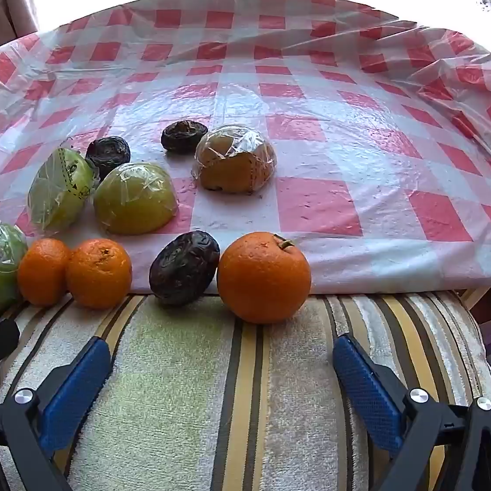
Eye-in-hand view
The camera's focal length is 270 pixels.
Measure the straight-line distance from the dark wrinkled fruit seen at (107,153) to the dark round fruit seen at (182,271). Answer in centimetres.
14.1 cm.
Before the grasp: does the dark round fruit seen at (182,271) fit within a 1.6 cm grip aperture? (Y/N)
N.
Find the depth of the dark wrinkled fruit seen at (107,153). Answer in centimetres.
19.4 cm.
